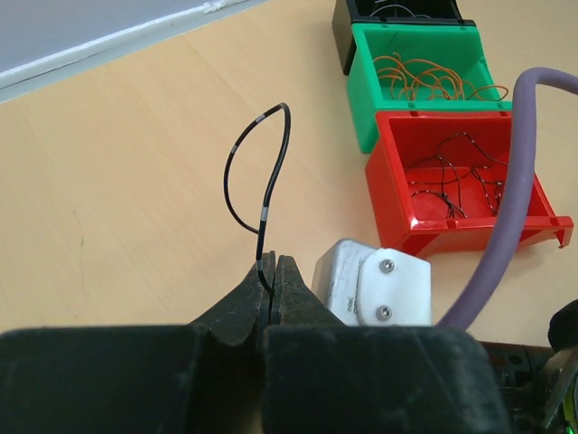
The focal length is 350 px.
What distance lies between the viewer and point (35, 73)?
1.315 feet

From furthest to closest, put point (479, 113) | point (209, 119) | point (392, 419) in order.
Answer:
point (209, 119), point (479, 113), point (392, 419)

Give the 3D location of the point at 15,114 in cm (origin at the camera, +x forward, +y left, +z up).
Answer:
(37.6, 29.7, 11.6)

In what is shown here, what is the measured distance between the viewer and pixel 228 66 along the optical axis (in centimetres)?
43.7

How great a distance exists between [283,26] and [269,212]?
0.291 metres

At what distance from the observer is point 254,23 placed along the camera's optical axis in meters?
0.479

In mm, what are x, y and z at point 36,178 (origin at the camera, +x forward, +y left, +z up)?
(344, 251, 43)

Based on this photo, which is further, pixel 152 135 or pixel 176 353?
pixel 152 135

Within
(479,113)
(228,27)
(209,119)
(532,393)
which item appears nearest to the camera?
(532,393)

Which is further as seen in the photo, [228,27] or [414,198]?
[228,27]

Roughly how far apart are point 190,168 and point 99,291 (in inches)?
5.70

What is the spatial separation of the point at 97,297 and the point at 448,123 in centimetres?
35.5

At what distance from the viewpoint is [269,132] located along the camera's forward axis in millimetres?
397

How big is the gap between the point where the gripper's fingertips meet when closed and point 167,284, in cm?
19.4

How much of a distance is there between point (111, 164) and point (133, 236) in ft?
0.287

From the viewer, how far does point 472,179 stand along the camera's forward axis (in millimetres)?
391

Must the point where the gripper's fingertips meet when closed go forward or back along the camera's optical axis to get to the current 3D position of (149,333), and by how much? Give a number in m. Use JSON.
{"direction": "back", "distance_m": 0.116}

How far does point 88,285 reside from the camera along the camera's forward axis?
30.3 cm

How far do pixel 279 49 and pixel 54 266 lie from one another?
36.2cm

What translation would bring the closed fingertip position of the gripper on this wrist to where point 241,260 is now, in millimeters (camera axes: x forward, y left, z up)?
(177, 40, -19)

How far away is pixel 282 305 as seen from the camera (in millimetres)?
89

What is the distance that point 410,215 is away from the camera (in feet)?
0.906

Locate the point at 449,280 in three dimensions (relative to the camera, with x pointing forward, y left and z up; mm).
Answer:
(338, -151, -56)

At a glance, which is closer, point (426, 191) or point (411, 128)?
point (411, 128)

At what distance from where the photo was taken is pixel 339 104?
42.7 centimetres

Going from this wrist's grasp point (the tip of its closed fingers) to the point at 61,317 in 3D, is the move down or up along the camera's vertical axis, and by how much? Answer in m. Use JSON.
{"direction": "down", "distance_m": 0.063}

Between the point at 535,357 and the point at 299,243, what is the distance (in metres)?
0.203
